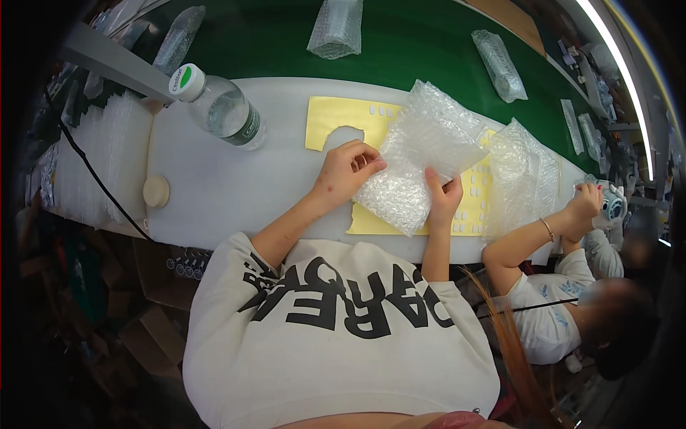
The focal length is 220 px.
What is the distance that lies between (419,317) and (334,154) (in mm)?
235

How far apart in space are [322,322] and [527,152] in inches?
23.04

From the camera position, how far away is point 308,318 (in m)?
0.195

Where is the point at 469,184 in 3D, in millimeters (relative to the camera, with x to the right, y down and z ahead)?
(239, -66, 400)

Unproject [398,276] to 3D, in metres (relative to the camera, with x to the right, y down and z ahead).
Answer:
(0.064, 0.082, 0.292)

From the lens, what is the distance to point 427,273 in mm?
392

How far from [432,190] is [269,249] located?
0.270m

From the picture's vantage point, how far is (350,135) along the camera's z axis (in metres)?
0.358

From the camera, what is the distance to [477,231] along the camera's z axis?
0.414m

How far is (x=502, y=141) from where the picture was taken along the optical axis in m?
0.333

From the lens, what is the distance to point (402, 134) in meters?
0.301

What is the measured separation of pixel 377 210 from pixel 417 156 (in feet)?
0.339

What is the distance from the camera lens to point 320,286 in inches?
9.38

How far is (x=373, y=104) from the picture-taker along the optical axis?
350mm

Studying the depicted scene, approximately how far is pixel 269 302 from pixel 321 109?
12.09 inches

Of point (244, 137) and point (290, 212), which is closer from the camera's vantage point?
point (244, 137)

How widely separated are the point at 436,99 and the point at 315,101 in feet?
0.658

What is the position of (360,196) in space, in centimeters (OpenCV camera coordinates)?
(1.2, -3.1, 33.2)

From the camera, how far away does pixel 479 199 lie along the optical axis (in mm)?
406
